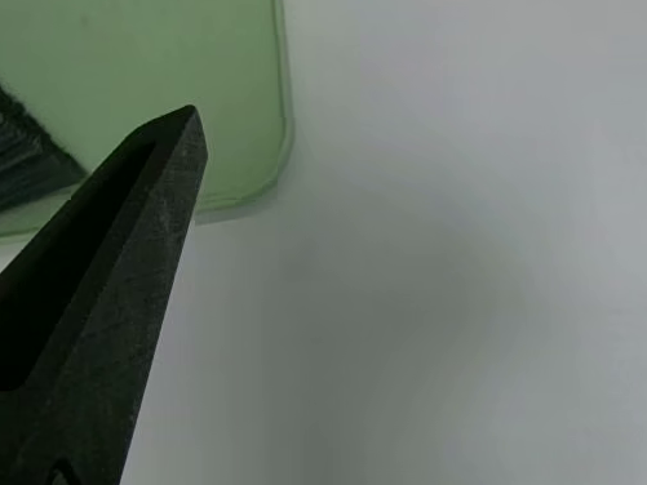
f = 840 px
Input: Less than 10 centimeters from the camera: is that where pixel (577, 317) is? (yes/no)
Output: No.
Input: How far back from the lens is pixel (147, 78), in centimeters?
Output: 43.1 centimeters.
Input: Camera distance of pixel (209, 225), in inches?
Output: 16.1 inches.
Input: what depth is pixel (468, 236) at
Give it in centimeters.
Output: 37.4 centimeters.
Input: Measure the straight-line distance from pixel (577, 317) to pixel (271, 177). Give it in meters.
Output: 0.155 meters.
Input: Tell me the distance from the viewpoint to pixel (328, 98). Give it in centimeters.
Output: 40.4 centimeters.
